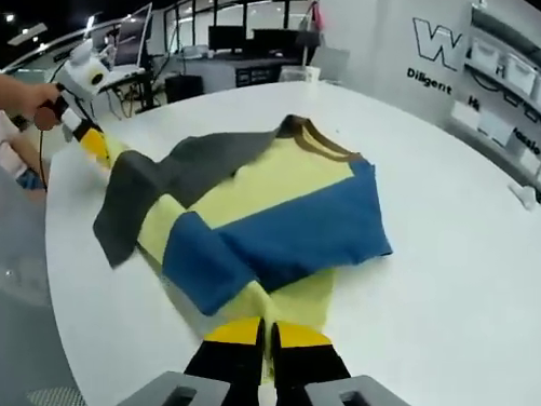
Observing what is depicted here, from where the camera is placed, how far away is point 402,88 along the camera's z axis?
6.488 feet

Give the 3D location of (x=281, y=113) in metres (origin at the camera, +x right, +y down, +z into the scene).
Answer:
(0.029, -0.230, 0.560)

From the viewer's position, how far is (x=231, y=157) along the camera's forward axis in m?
0.339

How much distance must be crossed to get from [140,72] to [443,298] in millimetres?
896

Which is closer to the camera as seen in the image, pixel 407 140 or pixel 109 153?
pixel 109 153

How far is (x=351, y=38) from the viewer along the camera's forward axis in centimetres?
187.5

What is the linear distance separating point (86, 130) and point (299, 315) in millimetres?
340

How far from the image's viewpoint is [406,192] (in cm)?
33.3

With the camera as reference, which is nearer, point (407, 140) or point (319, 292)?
point (319, 292)

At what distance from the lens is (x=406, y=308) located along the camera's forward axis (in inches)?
7.14

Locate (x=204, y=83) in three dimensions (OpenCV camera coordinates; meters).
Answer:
(-0.737, -1.383, 2.296)

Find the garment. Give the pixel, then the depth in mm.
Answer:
(258,215), 262 mm

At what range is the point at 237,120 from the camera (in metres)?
0.507

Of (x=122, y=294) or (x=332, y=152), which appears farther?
(x=332, y=152)

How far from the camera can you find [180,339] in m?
0.151

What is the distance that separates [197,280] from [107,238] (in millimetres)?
149

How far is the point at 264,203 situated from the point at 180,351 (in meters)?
0.192

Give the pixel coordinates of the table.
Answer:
[463, 270]

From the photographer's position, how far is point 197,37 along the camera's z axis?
173.08 inches
